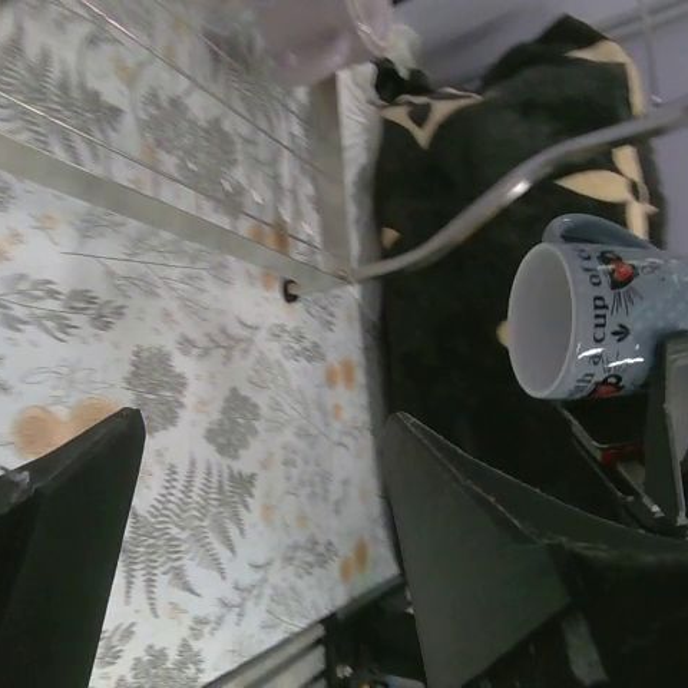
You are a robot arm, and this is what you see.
If a pan meant to centre the grey-blue cup went the right way but far too far, which edge of the view would the grey-blue cup drift toward, left or right? left
Which of left or right would make the claim 'the grey-blue cup isn't on the gripper's ___' the truth, judging by the camera view? left
